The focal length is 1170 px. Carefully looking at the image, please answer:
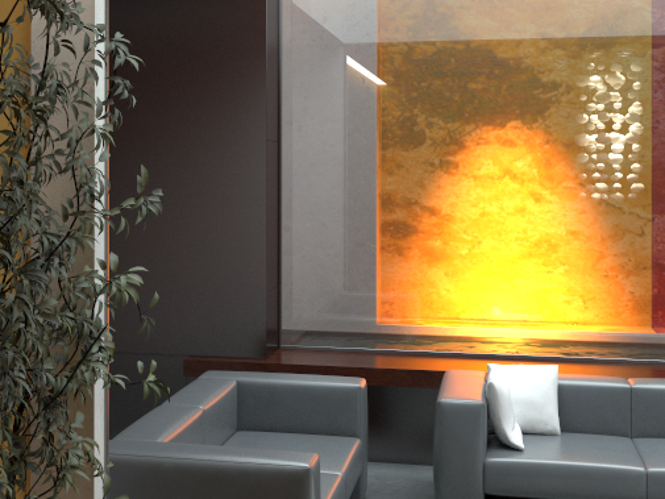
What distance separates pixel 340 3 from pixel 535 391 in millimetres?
2853

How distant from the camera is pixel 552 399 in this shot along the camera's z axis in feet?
21.3

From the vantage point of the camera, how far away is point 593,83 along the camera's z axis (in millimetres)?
7509

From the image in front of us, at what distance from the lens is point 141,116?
7.43 meters

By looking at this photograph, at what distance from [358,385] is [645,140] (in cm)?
254

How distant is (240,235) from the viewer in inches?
291

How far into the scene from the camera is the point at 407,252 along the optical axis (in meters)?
7.74

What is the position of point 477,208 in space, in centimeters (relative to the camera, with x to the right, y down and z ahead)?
(92, -27, 766)

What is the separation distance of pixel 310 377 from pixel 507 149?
2.14 m

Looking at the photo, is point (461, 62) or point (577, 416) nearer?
point (577, 416)

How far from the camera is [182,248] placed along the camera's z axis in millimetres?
7454

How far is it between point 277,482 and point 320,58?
12.4ft

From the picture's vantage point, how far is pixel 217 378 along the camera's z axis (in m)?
6.42

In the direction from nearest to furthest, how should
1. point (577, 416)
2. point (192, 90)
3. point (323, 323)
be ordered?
1. point (577, 416)
2. point (192, 90)
3. point (323, 323)

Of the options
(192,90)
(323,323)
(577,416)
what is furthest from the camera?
(323,323)

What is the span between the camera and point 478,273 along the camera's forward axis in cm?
769

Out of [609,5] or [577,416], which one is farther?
[609,5]

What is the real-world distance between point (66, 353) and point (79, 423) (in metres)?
0.30

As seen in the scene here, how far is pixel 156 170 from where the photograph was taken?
7.44 m

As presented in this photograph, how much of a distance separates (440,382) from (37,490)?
11.0ft

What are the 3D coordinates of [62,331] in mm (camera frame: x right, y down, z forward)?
(-883, 270, 3787)

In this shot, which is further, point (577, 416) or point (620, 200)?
point (620, 200)

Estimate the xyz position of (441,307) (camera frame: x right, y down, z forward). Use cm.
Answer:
(70, 37, 774)
